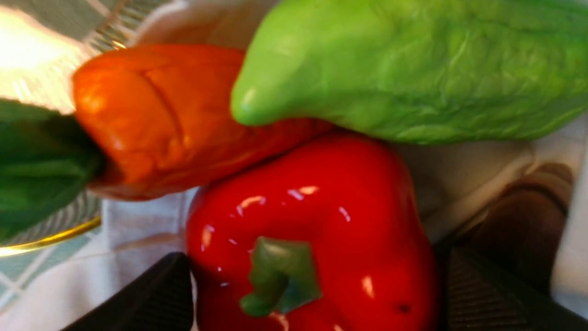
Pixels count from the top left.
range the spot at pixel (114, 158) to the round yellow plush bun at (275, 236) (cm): can't see any round yellow plush bun
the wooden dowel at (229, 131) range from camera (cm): not found
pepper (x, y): (312, 207)
